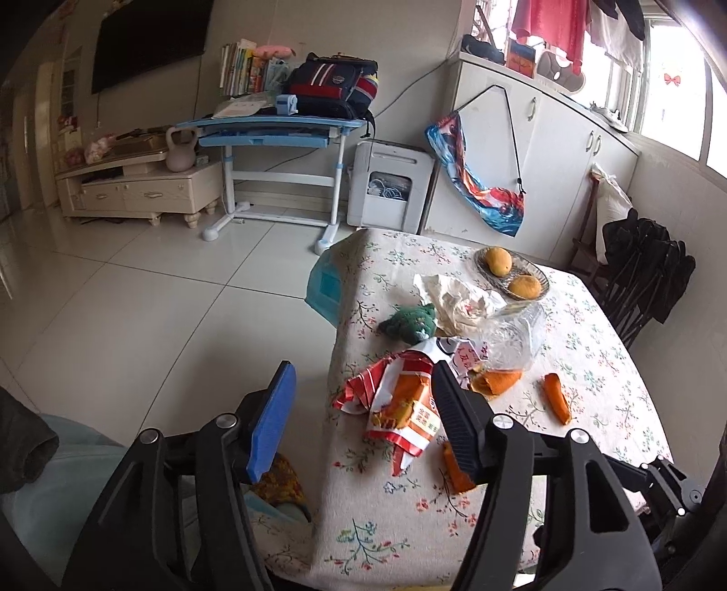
depth of the spot at x=167, y=92 (m)	1.069
depth of the spot at x=410, y=215 (m)	1.314
depth of the spot at x=443, y=310 (m)	0.315
depth of the spot at x=295, y=117 (m)	0.818
